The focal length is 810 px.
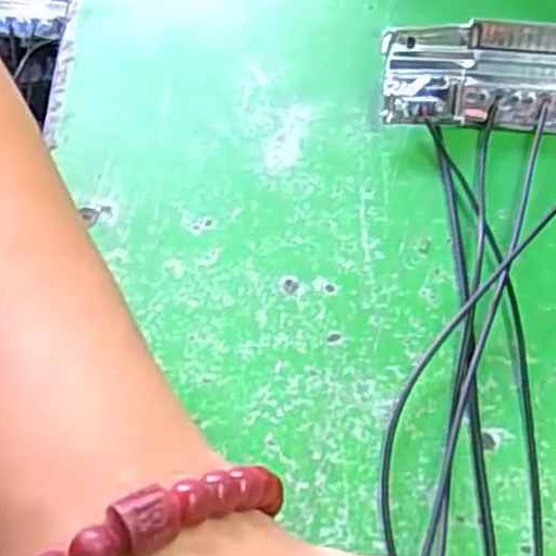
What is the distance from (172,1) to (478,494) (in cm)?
24.3

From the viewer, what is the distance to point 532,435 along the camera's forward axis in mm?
223

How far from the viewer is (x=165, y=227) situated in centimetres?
27.8

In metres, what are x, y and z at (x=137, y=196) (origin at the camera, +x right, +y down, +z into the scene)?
(-0.049, -0.029, 0.288)

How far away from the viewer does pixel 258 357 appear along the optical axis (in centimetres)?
24.7

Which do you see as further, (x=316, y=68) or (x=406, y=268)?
(x=316, y=68)

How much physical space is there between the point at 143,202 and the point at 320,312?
0.08m

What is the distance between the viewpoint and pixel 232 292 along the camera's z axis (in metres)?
0.26

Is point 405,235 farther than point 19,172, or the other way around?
point 405,235

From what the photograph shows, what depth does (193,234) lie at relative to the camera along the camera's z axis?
10.87 inches

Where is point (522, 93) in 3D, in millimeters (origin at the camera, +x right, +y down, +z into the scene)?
(87, -66, 282)

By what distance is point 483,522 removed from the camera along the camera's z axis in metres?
0.21

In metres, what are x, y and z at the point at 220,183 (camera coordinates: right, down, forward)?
(-0.020, -0.034, 0.288)

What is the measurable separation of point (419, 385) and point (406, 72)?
0.376 feet

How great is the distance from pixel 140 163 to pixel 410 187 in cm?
9.8

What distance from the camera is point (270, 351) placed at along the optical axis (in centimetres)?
24.7

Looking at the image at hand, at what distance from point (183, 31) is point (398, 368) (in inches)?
7.13

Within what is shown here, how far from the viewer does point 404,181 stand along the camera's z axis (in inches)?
10.93

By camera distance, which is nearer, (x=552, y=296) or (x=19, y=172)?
(x=19, y=172)

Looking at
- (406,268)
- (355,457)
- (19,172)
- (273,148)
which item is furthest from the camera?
(273,148)

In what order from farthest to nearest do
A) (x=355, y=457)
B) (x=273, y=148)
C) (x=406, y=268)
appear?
(x=273, y=148)
(x=406, y=268)
(x=355, y=457)

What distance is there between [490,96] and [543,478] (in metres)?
0.14

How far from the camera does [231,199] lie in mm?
283
